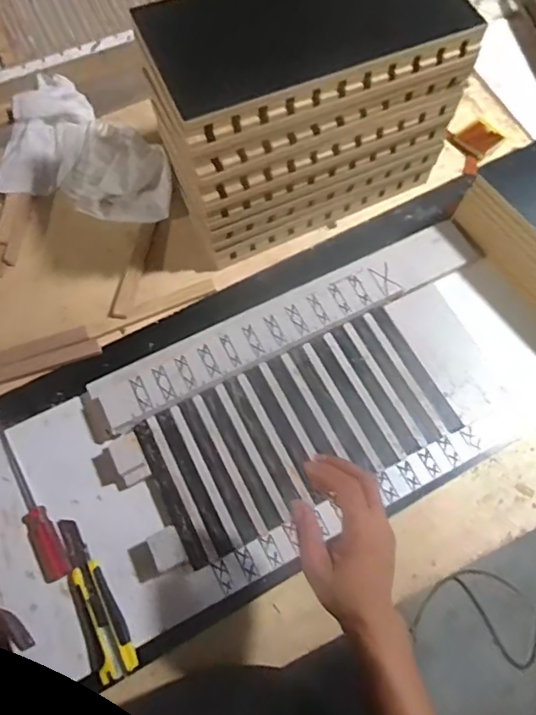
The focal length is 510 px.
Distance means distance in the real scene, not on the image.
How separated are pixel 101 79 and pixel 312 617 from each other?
869 mm

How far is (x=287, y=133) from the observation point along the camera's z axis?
579mm

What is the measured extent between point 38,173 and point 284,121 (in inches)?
17.13

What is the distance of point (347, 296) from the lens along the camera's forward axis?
669mm

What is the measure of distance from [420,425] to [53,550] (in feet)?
1.50

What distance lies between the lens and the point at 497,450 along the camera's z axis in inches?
25.48

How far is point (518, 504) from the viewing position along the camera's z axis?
630 millimetres

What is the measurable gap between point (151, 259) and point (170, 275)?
0.04 meters

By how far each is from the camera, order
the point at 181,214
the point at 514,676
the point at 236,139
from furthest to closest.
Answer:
the point at 514,676 > the point at 181,214 > the point at 236,139

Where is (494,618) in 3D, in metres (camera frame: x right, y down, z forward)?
(0.581, 0.670, 1.308)

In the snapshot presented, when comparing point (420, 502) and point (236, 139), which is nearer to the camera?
point (236, 139)

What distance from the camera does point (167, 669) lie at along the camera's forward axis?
56.0 cm

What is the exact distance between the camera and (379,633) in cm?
40.3

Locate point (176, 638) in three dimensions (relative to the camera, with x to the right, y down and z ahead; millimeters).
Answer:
(-102, 313, 567)

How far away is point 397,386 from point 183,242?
37.3cm

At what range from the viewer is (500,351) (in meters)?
0.66

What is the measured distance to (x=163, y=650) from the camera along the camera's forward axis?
1.850ft

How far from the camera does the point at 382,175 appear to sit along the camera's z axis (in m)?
0.73

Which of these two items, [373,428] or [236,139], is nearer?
[236,139]

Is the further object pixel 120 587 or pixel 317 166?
pixel 317 166

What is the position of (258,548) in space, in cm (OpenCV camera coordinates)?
(-1.1, 22.1, 58.9)

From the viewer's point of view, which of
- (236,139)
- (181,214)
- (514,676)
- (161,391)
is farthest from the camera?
(514,676)

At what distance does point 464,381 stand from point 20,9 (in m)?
0.96
